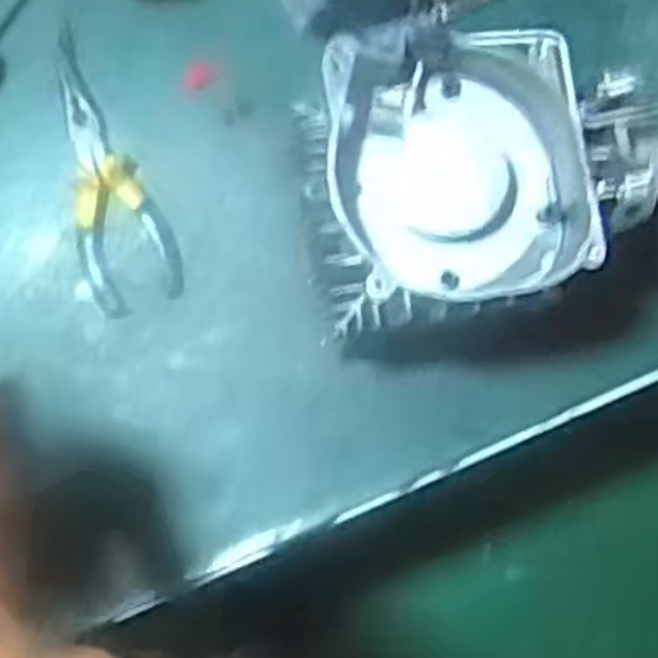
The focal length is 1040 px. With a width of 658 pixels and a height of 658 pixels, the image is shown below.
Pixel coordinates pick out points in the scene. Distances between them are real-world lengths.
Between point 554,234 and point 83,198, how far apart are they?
294 millimetres

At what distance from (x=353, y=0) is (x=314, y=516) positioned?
30.6 centimetres

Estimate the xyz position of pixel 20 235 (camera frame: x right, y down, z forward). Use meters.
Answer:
(-0.187, -0.056, 0.630)

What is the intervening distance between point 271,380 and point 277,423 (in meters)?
0.03

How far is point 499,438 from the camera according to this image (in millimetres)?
650

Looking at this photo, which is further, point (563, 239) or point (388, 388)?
point (388, 388)

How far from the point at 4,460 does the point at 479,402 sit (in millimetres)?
293

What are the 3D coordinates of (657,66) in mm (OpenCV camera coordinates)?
(208, -167, 661)

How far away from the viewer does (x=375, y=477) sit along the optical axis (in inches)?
25.31

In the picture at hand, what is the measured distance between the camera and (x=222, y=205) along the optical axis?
63.7cm

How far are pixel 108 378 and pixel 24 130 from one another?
6.25 inches

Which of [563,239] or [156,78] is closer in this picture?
[563,239]

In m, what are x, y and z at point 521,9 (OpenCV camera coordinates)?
(0.120, -0.199, 0.650)

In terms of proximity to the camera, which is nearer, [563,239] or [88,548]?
[563,239]

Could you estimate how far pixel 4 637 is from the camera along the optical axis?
0.34 m

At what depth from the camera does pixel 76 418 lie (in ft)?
2.08

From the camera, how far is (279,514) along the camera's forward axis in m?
0.63

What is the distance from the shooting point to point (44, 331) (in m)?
0.63

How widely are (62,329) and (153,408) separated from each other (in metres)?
0.07

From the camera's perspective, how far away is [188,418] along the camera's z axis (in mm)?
638

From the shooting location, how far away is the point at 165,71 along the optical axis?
644mm
